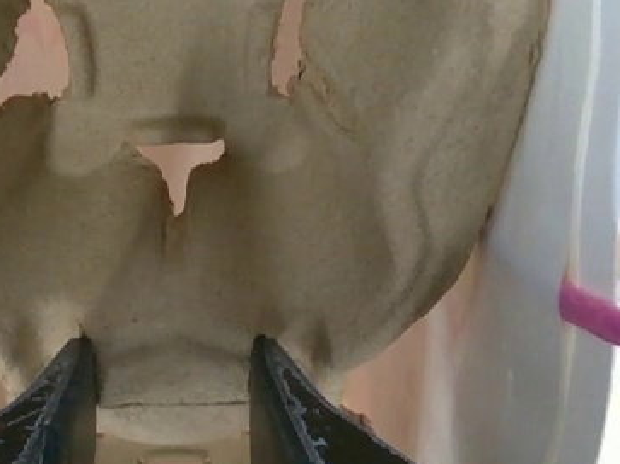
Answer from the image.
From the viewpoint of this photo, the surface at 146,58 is 6.0 inches away.
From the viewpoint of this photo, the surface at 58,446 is 3.4 inches away.
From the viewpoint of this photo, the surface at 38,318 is 5.5 inches away.
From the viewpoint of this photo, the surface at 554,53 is 5.0 inches away.
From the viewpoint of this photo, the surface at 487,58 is 4.9 inches away.
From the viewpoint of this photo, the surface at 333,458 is 3.4 inches away.
